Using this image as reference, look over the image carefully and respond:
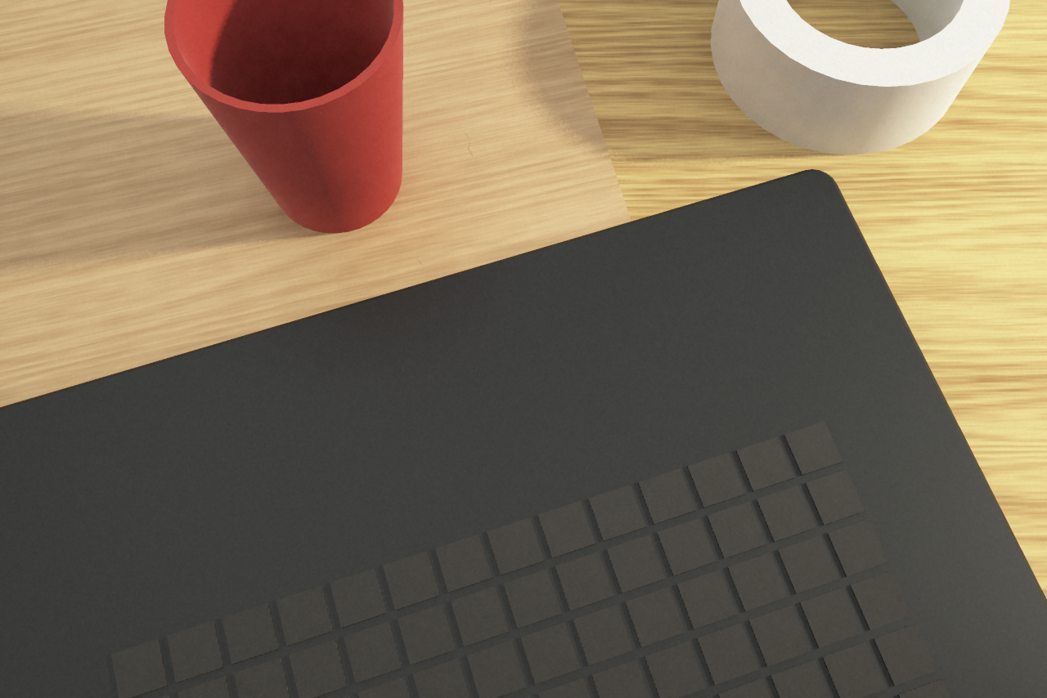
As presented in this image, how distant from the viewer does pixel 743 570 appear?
35.4 centimetres

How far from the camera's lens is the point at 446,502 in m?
0.364

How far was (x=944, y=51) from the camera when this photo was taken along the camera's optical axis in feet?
1.287

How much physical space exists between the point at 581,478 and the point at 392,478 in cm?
6.8

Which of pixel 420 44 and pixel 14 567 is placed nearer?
pixel 14 567

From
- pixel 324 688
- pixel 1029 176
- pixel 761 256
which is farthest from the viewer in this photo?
pixel 1029 176

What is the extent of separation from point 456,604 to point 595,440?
0.252ft

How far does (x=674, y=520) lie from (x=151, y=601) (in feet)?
0.604

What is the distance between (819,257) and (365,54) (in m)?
0.193

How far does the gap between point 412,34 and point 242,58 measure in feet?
0.322

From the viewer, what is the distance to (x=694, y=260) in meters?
0.399

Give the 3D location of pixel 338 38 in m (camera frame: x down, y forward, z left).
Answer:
(-0.119, 0.388, 0.071)

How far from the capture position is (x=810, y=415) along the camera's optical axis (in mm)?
376

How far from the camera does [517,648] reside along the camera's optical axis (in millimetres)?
346

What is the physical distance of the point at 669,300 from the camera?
1.289 feet

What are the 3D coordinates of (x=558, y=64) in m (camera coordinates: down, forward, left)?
(-0.125, 0.447, -0.015)

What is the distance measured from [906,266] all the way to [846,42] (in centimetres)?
11.1

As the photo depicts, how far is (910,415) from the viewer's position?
37.6cm

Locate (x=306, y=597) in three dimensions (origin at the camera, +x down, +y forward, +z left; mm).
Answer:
(86, 351, 75)

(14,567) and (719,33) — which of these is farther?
(719,33)

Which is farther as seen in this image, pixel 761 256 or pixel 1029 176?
pixel 1029 176

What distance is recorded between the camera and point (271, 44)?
385 millimetres

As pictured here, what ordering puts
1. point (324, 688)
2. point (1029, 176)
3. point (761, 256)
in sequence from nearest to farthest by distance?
point (324, 688) < point (761, 256) < point (1029, 176)
